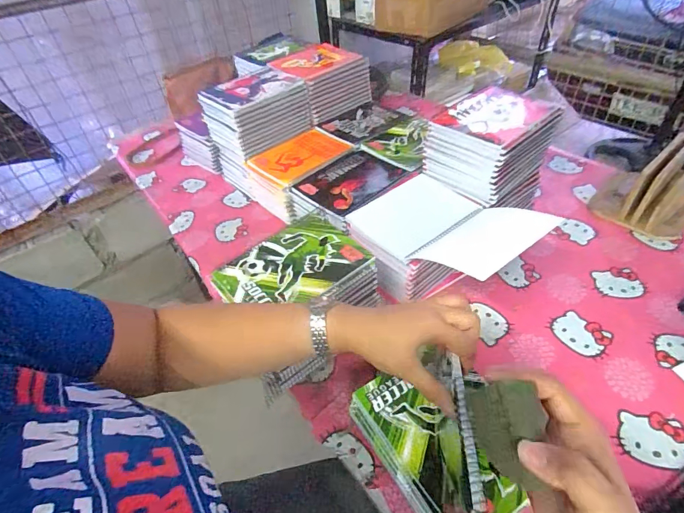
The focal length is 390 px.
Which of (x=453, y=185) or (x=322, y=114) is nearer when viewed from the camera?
(x=453, y=185)

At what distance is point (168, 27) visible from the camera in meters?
1.178

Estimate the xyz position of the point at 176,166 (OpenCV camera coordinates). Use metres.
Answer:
(-0.465, -0.252, 1.090)

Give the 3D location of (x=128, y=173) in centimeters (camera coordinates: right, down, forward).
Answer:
(-60.2, -23.4, 109.3)

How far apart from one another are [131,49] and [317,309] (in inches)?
46.76

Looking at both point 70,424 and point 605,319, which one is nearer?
point 70,424

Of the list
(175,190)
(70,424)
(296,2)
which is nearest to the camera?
(70,424)

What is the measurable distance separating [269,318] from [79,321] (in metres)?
0.161

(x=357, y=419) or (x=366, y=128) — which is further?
(x=366, y=128)

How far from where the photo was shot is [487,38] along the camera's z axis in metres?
1.882

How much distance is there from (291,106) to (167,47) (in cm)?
61.0

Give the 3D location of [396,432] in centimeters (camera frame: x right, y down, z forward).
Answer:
(6.4, 20.8, 45.9)

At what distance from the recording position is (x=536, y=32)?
1.787 metres

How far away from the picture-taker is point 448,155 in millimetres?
712

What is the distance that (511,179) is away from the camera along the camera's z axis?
2.265ft

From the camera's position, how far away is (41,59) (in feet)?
3.386

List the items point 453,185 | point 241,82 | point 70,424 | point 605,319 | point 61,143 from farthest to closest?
point 61,143, point 241,82, point 453,185, point 605,319, point 70,424

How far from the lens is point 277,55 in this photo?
1.040 metres

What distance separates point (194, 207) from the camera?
0.954 m

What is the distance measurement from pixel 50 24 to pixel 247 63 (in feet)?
1.716

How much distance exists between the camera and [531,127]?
25.60 inches

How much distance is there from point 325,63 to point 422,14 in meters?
0.517

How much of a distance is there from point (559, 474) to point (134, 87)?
1.410 metres
